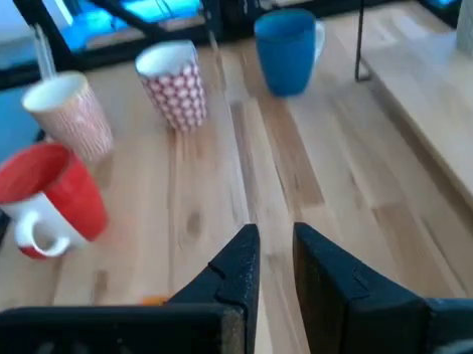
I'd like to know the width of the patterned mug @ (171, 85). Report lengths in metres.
about 0.075 meters
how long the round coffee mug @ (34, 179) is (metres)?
about 0.116 meters
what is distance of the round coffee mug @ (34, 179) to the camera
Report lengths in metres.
about 0.367 meters
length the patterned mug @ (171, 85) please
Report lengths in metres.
about 0.126 meters
